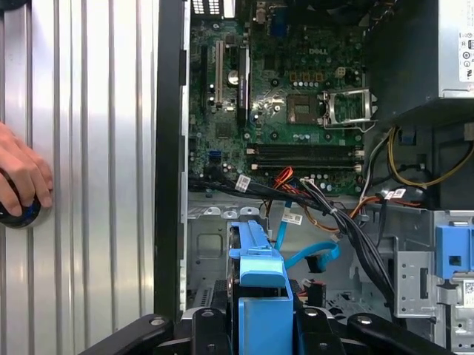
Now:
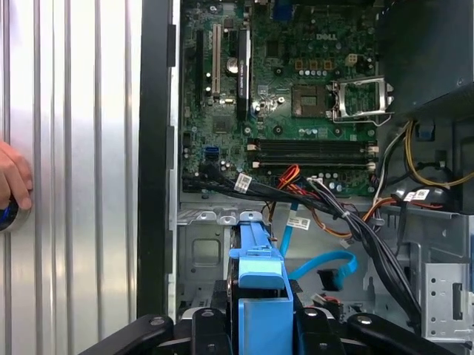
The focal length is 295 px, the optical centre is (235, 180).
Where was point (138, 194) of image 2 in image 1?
[156, 193]
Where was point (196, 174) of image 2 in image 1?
[201, 176]
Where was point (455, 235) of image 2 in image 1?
[424, 228]
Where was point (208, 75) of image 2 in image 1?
[211, 86]
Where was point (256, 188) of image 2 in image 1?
[255, 188]
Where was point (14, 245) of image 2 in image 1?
[36, 240]
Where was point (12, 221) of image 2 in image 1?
[34, 218]
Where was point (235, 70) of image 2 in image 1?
[236, 82]
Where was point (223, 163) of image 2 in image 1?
[225, 165]
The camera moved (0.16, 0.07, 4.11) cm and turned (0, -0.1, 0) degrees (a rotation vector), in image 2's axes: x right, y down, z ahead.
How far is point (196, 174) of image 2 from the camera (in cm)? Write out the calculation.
In image 1: (201, 176)
Lens distortion: small
Corrected for the turn = (201, 176) rotated by (0, 0.1, 0) degrees = (202, 176)
Disparity in x = 202 − 196 = 6 px, too small to triangulate
Estimated depth ≈ 35.4 cm
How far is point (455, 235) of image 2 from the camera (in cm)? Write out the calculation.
In image 1: (424, 228)
Lens distortion: small
Corrected for the turn = (424, 228) rotated by (0, 0.1, 0) degrees = (425, 228)
Disparity in x = 425 − 455 = -30 px
Pixels from centre = 425 − 235 = 190 px
Depth = (focal length × move right − pixels from centre × move ahead) / disparity = (295 × 0.16 − 190 × 4.11) / (-30) = (47.2 − 780.9) / (-30) = -733.7 / (-30) = 24.5 cm
